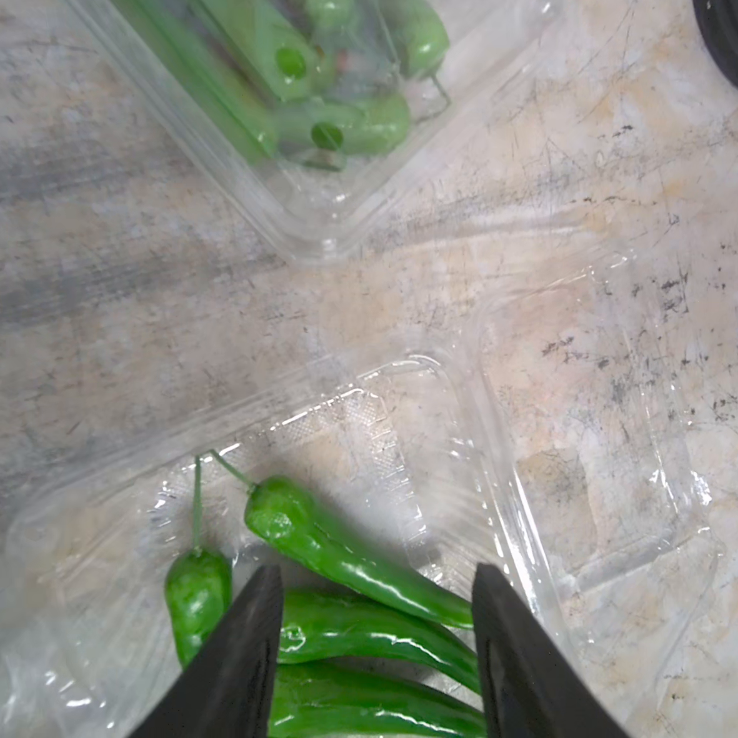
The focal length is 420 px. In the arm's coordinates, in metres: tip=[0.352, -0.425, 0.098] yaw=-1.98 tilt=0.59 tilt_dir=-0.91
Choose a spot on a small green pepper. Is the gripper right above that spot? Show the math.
Small green pepper: at (333, 624)
Going straight down, the gripper lands at: (329, 508)
Offset right in the picture ≈ 0.001 m
Offset up in the picture ≈ -0.037 m
Picture right, in the arm's axes = (cos(yaw), sin(yaw)) = (cos(-1.98), sin(-1.98)) = (-0.398, -0.917)
Picture up, in the arm's axes = (-sin(yaw), cos(yaw)) = (0.917, -0.398)
Move = offset right × picture right + offset up × picture up = 0.001 × (-0.398, -0.917) + (-0.037) × (0.917, -0.398) = (-0.034, 0.014) m
Target = tip + move = (0.352, -0.425) + (-0.034, 0.014) = (0.318, -0.411) m
Distance to move = √((-0.034)² + 0.014²) = 0.037 m
Lined up (within 0.02 m)? 0.037 ≥ 0.02, so no
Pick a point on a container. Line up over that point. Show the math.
Container: at (395, 421)
Going straight down, the gripper lands at: (329, 508)
Offset right in the picture ≈ 0.033 m
Offset up in the picture ≈ 0.027 m
Picture right, in the arm's axes = (cos(yaw), sin(yaw)) = (cos(-1.98), sin(-1.98)) = (-0.398, -0.917)
Picture up, in the arm's axes = (-sin(yaw), cos(yaw)) = (0.917, -0.398)
Move = offset right × picture right + offset up × picture up = 0.033 × (-0.398, -0.917) + 0.027 × (0.917, -0.398) = (0.012, -0.041) m
Target = tip + move = (0.352, -0.425) + (0.012, -0.041) = (0.364, -0.466) m
Distance to move = √(0.012² + (-0.041)²) = 0.043 m
Lined up before the move (within 0.02 m)? 0.043 ≥ 0.02, so no
